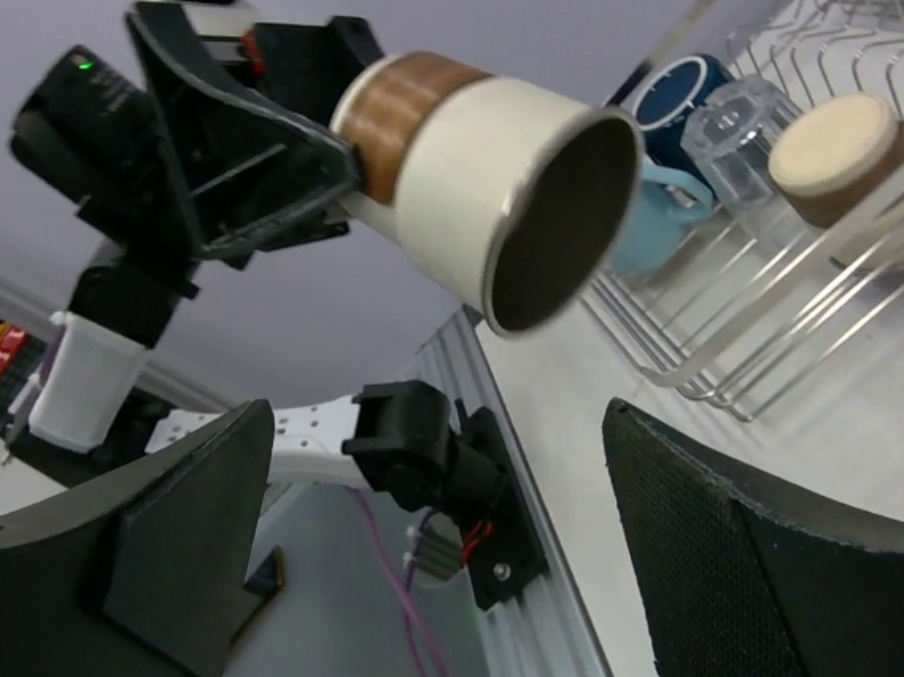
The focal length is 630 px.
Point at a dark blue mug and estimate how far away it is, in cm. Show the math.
Position in the image: (679, 88)
Endpoints: (662, 164), (693, 56)
Apparent size = sqrt((693 - 662)**2 + (164 - 56)**2) = 112 px
True size ~ 8.6 cm
Distance = focal length * true size / apparent size = 630 * 8.6 / 112 = 48.4 cm
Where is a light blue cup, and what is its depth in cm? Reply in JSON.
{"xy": [655, 226], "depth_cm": 51.1}
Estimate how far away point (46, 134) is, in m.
0.29
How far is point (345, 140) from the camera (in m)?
0.19
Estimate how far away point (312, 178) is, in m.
0.20
